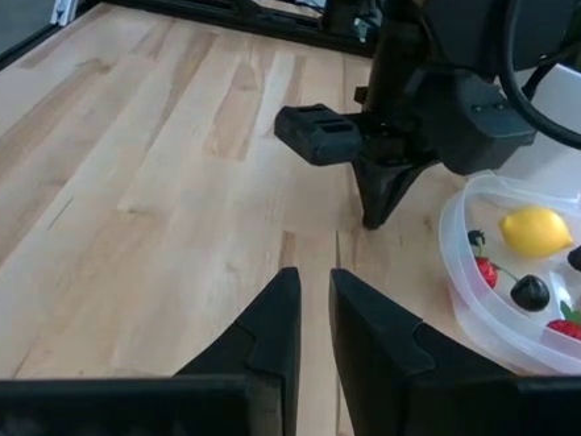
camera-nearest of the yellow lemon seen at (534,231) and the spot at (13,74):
yellow lemon seen at (534,231)
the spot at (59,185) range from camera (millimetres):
335
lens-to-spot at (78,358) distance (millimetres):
239
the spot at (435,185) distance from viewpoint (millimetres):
433
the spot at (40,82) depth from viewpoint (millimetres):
437
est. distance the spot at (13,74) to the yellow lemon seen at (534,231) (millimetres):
521
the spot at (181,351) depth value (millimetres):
255
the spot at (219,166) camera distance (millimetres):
392
